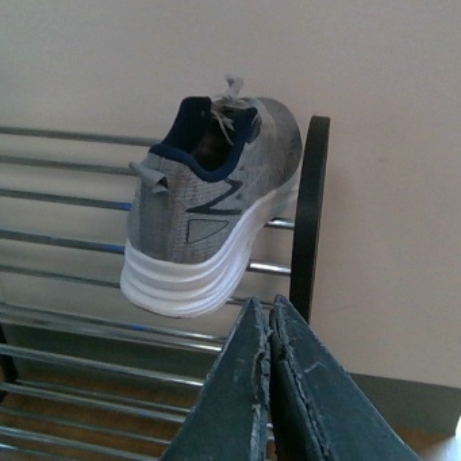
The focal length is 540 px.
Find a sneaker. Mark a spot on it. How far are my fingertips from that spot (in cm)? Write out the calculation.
Where the fingertips would meet: pixel (265, 312), depth ~ 10.0 cm
Sneaker: pixel (218, 177), depth ~ 33.8 cm
Ahead = object depth - fingertip depth = 33.8 - 10.0 = 23.8 cm
Right of the fingertips ~ -1.1 cm
Down from the fingertips ~ -3.1 cm
Total distance = sqrt(ahead**2 + right**2 + down**2) = sqrt(23.8**2 + (-1.1)**2 + (-3.1)**2) = 24.0 cm
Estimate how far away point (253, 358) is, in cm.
7.9
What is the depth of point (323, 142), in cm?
43.9
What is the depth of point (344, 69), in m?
0.53
